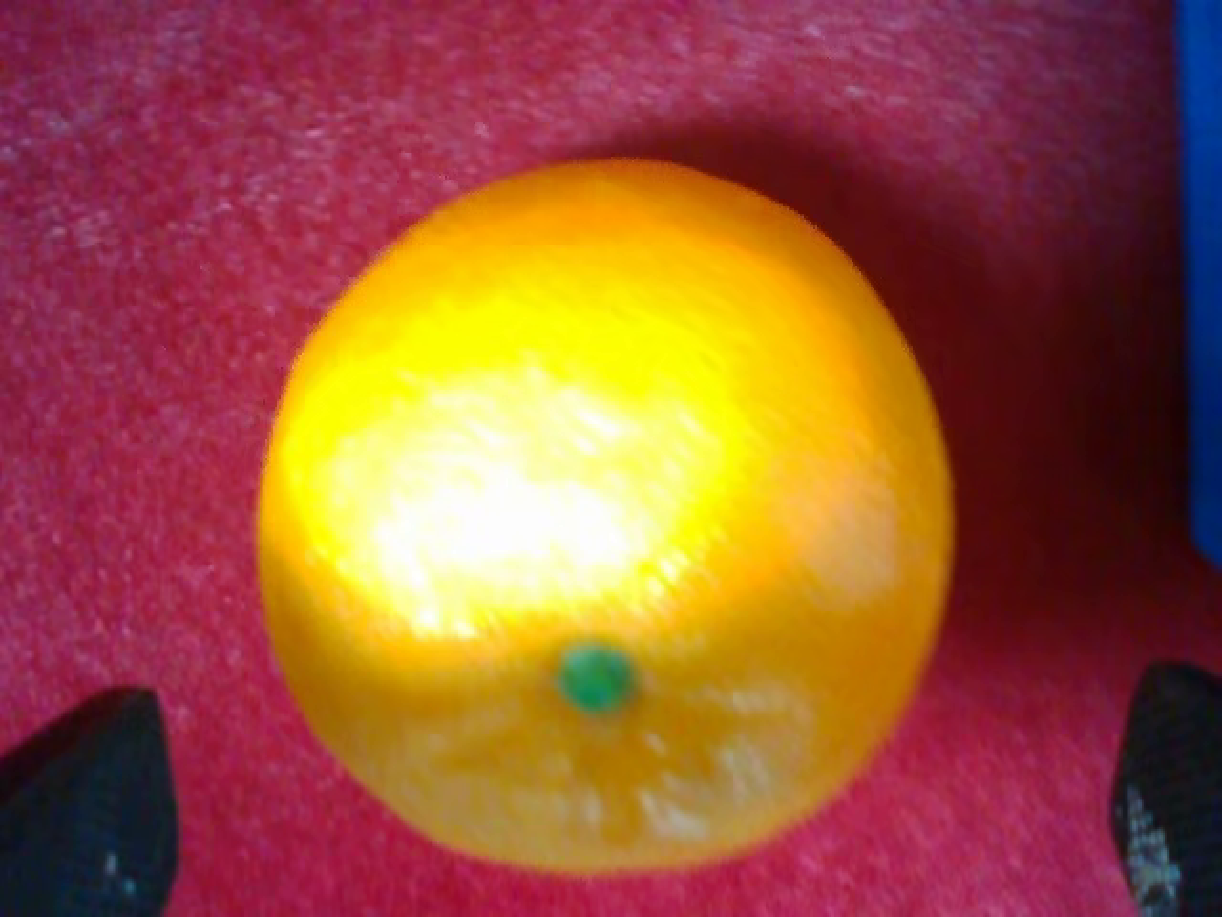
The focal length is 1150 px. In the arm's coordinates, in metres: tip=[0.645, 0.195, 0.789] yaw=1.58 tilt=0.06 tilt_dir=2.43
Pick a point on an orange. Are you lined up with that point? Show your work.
Orange: at (604, 501)
Spot straight below the gripper: (653, 748)
Error right in the image ≈ -0.005 m
Error up in the image ≈ 0.034 m
Image right, in the arm's axes = (cos(yaw), sin(yaw)) = (cos(1.58), sin(1.58)) = (-0.009, 1.000)
Image up, in the arm's axes = (-sin(yaw), cos(yaw)) = (-1.000, -0.009)
Move = error right × image right + error up × image up = -0.005 × (-0.009, 1.000) + 0.034 × (-1.000, -0.009) = (-0.034, -0.005) m
Goal = tip + move = (0.645, 0.195) + (-0.034, -0.005) = (0.611, 0.190) m
Distance to move = √((-0.034)² + (-0.005)²) = 0.034 m
Lined up (within 0.02 m)? 0.034 ≥ 0.02, so no
